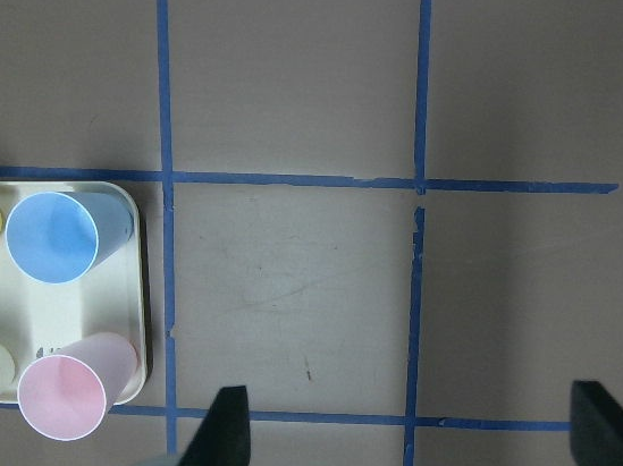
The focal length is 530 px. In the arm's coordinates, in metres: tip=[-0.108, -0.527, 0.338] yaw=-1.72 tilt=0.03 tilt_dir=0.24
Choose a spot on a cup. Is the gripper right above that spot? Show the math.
Cup: pixel (69, 388)
Going straight down, the gripper lands at: (386, 235)
Error right in the picture ≈ -0.287 m
Error up in the picture ≈ -0.127 m
Picture right, in the arm's axes = (cos(yaw), sin(yaw)) = (cos(-1.72), sin(-1.72)) = (-0.149, -0.989)
Picture up, in the arm's axes = (-sin(yaw), cos(yaw)) = (0.989, -0.149)
Move = error right × picture right + error up × picture up = -0.287 × (-0.149, -0.989) + (-0.127) × (0.989, -0.149) = (-0.083, 0.303) m
Goal = tip + move = (-0.108, -0.527) + (-0.083, 0.303) = (-0.191, -0.224) m
Length of the move = √((-0.083)² + 0.303²) = 0.314 m
Lined up (within 0.02 m)? 0.314 ≥ 0.02, so no
